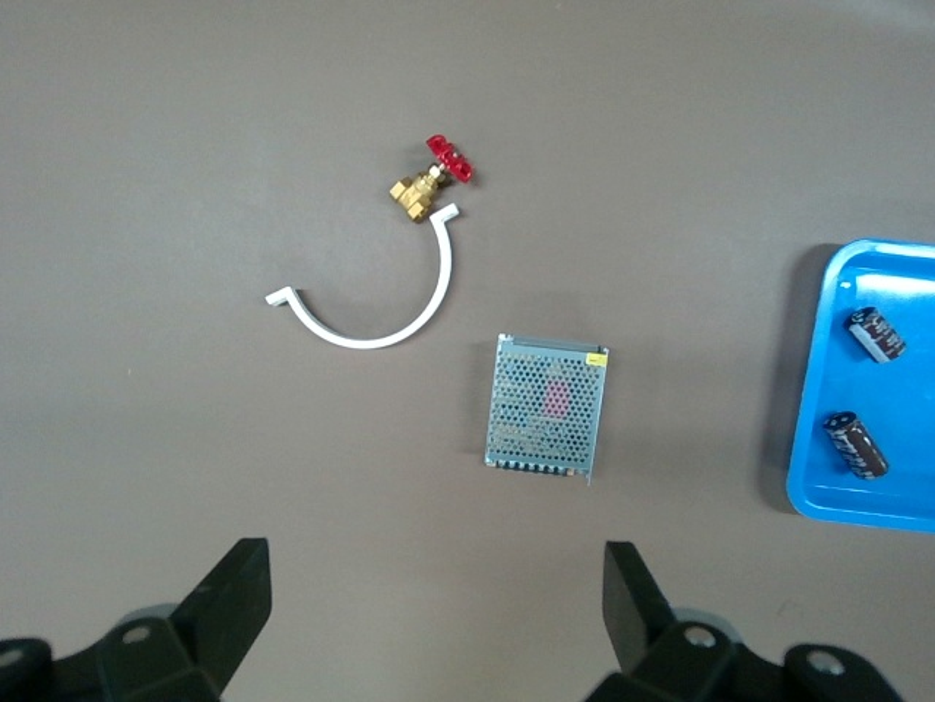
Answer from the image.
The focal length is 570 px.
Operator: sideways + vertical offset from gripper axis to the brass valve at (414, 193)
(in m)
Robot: 0.043 left, 0.179 up
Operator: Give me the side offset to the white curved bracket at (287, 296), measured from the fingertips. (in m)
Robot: 0.163 left
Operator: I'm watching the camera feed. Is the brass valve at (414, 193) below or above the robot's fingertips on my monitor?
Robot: above
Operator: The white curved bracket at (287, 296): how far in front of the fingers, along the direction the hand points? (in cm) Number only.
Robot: 37.3
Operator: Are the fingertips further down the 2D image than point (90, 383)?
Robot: yes
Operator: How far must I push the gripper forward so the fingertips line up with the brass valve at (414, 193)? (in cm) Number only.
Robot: 36.7
